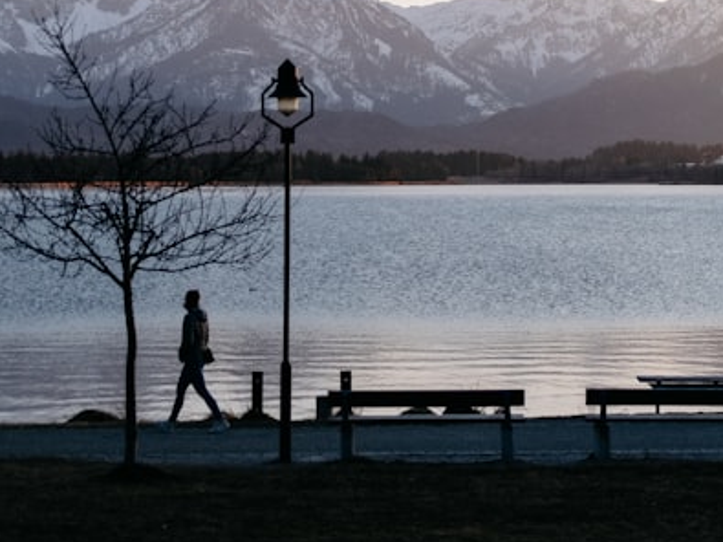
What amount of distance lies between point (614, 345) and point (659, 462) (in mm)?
30172

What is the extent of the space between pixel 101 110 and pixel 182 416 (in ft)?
43.4

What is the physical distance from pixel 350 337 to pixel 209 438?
28.2m

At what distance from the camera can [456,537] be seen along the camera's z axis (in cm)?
1561

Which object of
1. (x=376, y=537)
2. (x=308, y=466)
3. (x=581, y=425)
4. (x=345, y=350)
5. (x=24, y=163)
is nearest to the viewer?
(x=376, y=537)

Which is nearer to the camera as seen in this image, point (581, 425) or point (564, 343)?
point (581, 425)

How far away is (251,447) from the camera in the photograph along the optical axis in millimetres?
22864

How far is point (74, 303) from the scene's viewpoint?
67.5 meters

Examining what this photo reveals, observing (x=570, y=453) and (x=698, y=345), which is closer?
(x=570, y=453)

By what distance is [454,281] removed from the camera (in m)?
76.7

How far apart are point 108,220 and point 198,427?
688 cm

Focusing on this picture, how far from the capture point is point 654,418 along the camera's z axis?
23923 mm

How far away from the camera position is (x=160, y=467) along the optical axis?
19546 mm

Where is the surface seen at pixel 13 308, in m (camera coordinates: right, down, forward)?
(-12.33, 1.34, 63.92)

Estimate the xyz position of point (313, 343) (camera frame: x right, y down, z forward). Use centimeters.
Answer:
(-133, 201, 5075)

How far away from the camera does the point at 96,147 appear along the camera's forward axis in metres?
23.3

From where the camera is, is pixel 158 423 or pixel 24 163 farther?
pixel 24 163

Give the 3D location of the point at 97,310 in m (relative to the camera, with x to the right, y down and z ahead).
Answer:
(-9.38, 1.41, 64.32)

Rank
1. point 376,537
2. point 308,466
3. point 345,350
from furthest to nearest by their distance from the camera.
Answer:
point 345,350, point 308,466, point 376,537

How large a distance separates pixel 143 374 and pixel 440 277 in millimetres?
37199

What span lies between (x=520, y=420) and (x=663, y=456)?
11.6ft

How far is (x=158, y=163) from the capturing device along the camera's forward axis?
21976 mm

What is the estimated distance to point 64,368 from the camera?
146 ft
